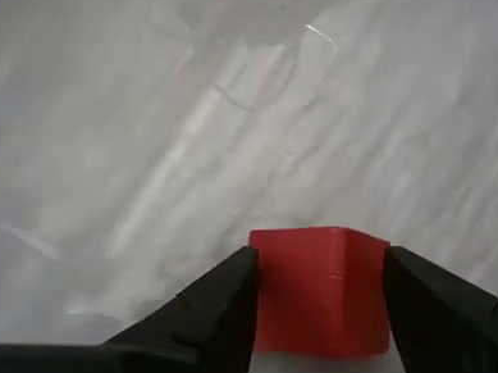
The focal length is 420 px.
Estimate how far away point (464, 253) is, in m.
0.12
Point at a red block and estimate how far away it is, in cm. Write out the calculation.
Pixel: (323, 309)
Edge pixels: (319, 227), (319, 355)
Apparent size = 355 - 227 = 128 px
True size: about 3.0 cm
Depth = focal length * true size / apparent size = 420 * 3.0 / 128 = 9.8 cm
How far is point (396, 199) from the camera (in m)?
0.12
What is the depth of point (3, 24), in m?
0.12
